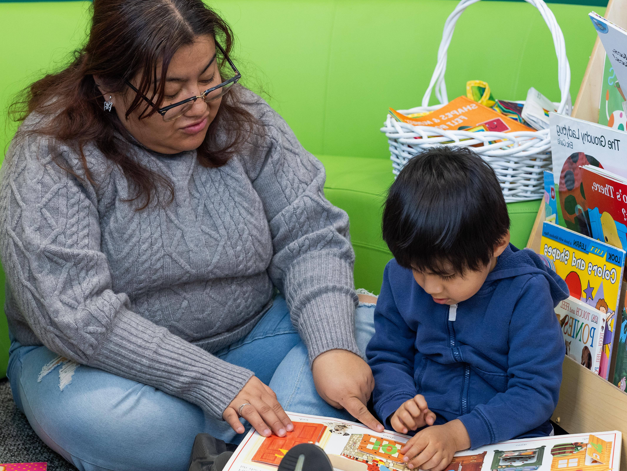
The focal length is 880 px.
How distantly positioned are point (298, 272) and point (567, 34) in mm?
1085

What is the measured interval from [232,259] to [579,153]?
642 mm

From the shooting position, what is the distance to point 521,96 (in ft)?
7.70

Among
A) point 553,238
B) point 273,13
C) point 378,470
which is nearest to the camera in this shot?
point 378,470

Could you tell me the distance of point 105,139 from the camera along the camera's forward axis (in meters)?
1.51

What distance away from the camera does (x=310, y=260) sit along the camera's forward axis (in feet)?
5.55

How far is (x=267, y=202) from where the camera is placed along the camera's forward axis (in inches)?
67.5

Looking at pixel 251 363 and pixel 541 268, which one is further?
pixel 251 363

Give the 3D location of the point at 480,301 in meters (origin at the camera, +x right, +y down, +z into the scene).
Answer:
(0.27, 0.11, 1.42)

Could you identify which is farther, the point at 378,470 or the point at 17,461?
the point at 17,461

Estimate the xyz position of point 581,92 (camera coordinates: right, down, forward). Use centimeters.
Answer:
(51, -27, 171)

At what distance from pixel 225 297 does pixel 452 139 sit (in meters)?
0.56

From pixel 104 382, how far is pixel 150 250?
9.6 inches

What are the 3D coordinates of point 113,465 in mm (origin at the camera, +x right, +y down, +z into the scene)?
(-358, 412, 1546)

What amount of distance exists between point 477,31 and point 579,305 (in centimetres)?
110

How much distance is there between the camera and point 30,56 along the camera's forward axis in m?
2.36

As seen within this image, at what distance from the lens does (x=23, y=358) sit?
165 cm

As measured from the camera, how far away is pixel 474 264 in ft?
4.37

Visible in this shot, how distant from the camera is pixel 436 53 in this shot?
8.06 feet

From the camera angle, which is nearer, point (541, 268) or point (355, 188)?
point (541, 268)

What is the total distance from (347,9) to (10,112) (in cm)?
114

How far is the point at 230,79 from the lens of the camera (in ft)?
4.85

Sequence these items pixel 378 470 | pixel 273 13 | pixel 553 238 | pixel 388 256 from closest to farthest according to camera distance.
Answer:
pixel 378 470 → pixel 553 238 → pixel 388 256 → pixel 273 13
